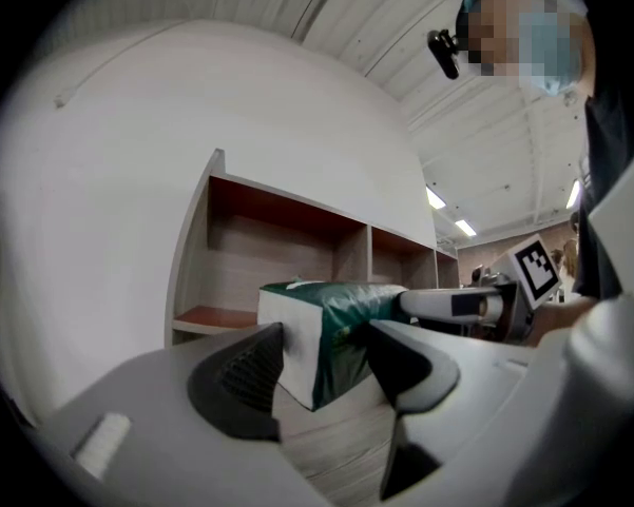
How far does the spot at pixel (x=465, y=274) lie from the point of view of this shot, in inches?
150.9
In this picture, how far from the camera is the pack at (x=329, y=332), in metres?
0.096
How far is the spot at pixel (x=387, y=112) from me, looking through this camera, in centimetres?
86.7
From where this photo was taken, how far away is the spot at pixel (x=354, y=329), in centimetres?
10.6
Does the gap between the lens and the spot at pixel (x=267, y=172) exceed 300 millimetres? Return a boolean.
True
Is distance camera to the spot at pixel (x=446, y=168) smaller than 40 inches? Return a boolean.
False
